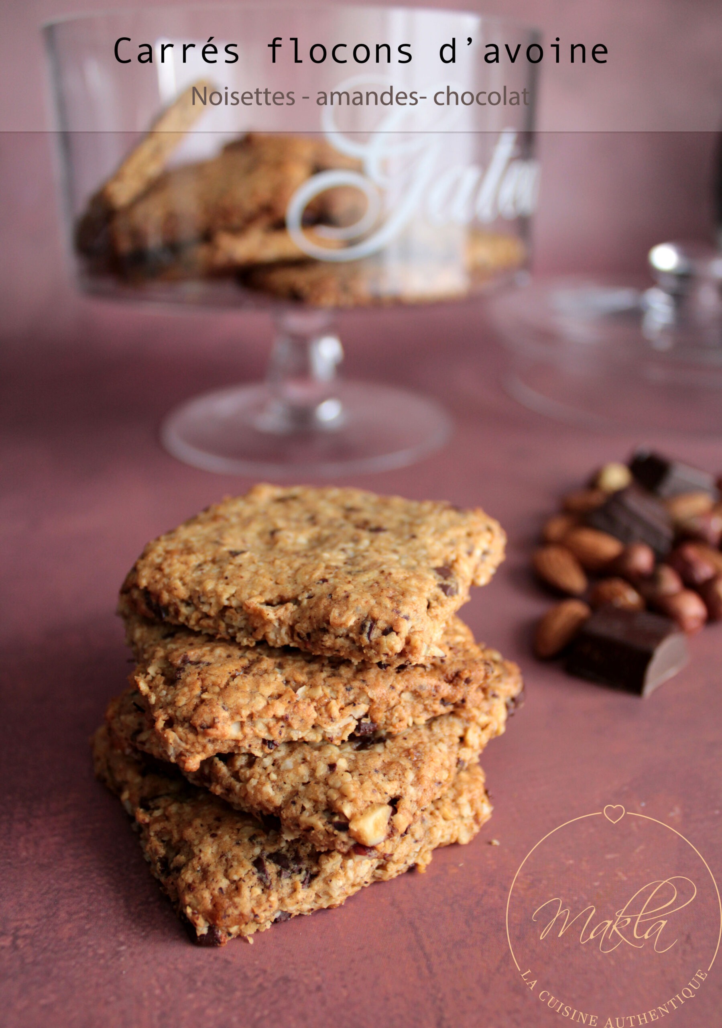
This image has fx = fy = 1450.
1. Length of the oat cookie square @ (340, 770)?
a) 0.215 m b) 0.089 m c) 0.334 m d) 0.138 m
b) 0.089 m
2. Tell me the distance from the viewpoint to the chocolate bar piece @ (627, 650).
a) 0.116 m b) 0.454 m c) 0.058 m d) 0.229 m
b) 0.454 m
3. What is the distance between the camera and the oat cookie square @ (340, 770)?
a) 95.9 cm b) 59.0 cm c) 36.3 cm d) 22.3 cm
c) 36.3 cm
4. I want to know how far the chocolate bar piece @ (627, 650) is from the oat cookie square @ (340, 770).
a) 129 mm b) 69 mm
a) 129 mm
